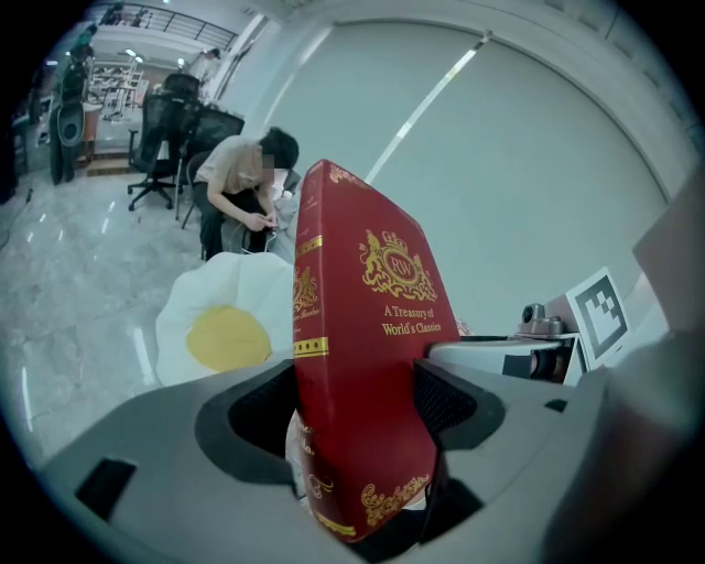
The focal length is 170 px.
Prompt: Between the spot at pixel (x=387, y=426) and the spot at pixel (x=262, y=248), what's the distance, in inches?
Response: The spot at pixel (x=262, y=248) lies at a distance from the spot at pixel (x=387, y=426) of about 54.2 inches.

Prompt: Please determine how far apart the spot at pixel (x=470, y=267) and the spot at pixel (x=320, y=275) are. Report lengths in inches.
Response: The vector from the spot at pixel (x=470, y=267) to the spot at pixel (x=320, y=275) has a length of 36.8 inches.

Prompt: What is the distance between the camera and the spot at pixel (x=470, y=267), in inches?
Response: Along the camera's viewing axis, the spot at pixel (x=470, y=267) is 30.4 inches out.

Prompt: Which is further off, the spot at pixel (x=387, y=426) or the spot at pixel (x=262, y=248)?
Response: When the spot at pixel (x=387, y=426) and the spot at pixel (x=262, y=248) are compared by camera distance, the farther is the spot at pixel (x=262, y=248).

